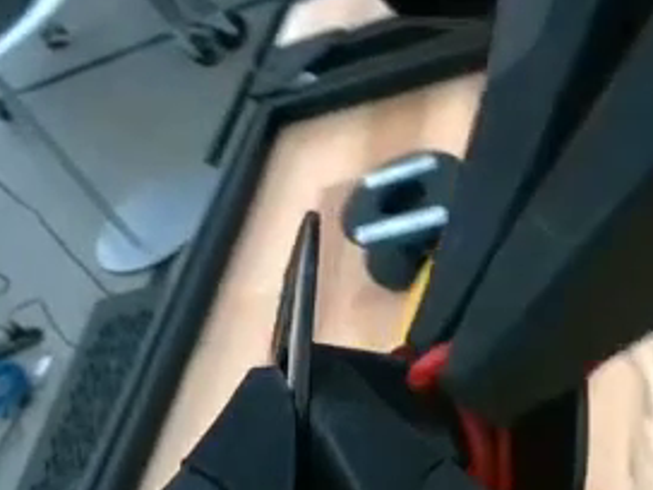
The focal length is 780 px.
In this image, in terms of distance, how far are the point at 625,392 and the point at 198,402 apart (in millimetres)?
208

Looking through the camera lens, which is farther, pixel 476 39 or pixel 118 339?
pixel 118 339

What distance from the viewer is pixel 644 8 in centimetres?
10.0

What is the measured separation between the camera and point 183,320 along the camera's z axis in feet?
1.452

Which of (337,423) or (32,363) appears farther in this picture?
(32,363)

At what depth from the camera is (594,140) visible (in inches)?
3.52

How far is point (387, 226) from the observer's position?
0.386 metres

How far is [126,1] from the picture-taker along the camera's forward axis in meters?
3.431

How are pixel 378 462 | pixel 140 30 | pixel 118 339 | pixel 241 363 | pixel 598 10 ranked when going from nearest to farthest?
pixel 378 462 < pixel 598 10 < pixel 241 363 < pixel 118 339 < pixel 140 30

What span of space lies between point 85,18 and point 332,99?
337.6 cm

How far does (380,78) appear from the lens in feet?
1.726

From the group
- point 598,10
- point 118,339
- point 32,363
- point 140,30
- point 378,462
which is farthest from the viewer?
point 140,30

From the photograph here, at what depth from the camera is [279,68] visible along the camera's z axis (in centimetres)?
58.2

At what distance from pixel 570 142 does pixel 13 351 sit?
2013 mm

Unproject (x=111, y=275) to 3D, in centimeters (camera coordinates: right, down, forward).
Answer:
(-55.8, 7.8, 196.0)

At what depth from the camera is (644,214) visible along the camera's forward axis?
86mm

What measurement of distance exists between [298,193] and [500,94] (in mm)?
405

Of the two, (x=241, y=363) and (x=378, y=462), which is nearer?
(x=378, y=462)

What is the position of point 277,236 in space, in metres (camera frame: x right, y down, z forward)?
(-0.032, -0.005, 0.482)

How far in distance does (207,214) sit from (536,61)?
0.413 meters

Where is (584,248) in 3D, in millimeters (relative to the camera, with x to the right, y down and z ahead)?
(27, 0, 85)

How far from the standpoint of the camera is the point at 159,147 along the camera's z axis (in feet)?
7.620

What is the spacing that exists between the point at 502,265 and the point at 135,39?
3170mm
